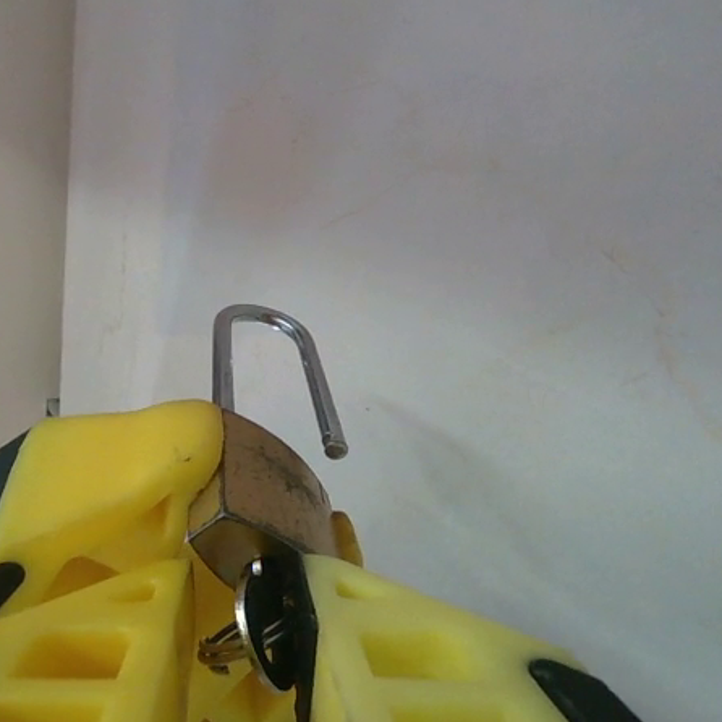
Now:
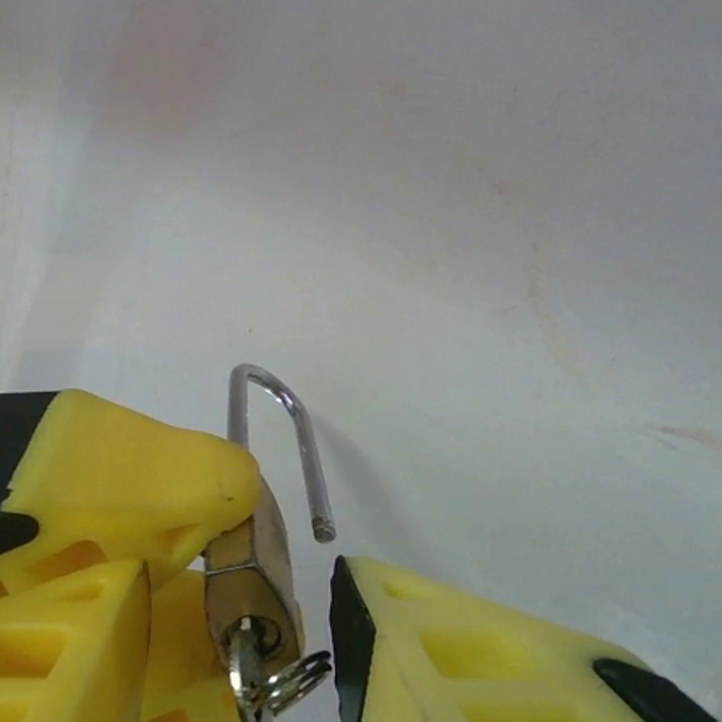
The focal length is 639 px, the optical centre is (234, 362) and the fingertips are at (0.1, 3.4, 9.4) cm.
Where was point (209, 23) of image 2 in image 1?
[300, 121]
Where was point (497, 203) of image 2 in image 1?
[611, 269]
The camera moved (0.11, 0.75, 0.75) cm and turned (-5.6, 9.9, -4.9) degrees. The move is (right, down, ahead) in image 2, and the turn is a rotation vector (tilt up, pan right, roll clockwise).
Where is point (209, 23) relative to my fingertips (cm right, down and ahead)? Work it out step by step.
Match in image 1: (300, 121)
Lens distortion: small, but the shift is too small to rely on once the turn is undone
Depth ≈ 24.2 cm
Right of the camera ≈ -1.0 cm
Down from the camera ≈ -13.0 cm
From the fingertips = (right, down, depth) - fingertips = (-1.0, -13.0, 24.2) - (0.1, 3.4, 9.4) = (-1.1, -16.4, 14.8) cm
Is that point where the fingertips would close? no
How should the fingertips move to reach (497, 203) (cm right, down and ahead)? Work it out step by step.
Match in image 1: (611, 269)
Lens distortion: small
Corrected for the turn = (611, 269) rotated by (5.6, -9.9, 4.9) degrees = (488, 241)
Disparity in y = 241 - 203 = 38 px
Pixels from centre = 241 - 362 = -121 px
Depth = (focal length × move down - pixels from centre × move ahead) / disparity = (639 × 0.75 - (-121) × 0.75) / 38 = (479.25 - (-90.75)) / 38 = 570 / 38 = 15.0 cm
Right of the camera = (x - centre x) × depth / focal length = (497 - 234) × 15.0 / 639 = 6.2 cm
Down from the camera = (y - centre y) × depth / focal length = (203 - 362) × 15.0 / 639 = -3.7 cm
From the fingertips = (right, down, depth) - fingertips = (6.2, -3.7, 15.0) - (0.1, 3.4, 9.4) = (6.1, -7.1, 5.6) cm
Is that point where the fingertips would close? no
